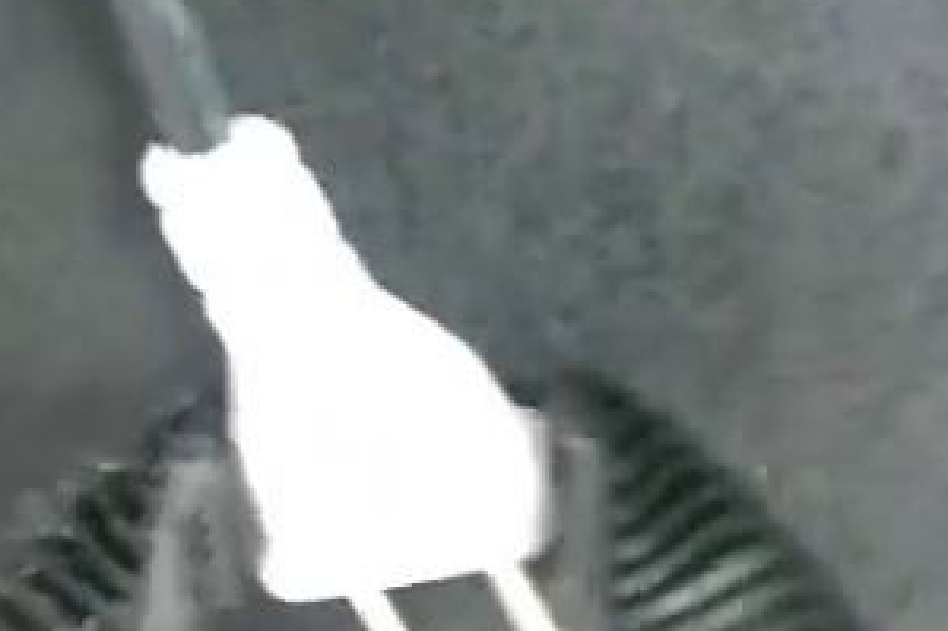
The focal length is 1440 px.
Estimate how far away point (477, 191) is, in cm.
11.3
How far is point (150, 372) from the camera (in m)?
0.118
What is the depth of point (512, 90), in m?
0.109
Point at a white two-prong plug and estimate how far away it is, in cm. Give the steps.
Location: (328, 356)
Endpoints: (228, 432), (477, 357)
Apparent size = sqrt((477 - 228)^2 + (432 - 357)^2) = 260 px
Actual size: about 2.1 cm
Depth = focal length * actual size / apparent size = 1440 * 2.1 / 260 = 11.6 cm
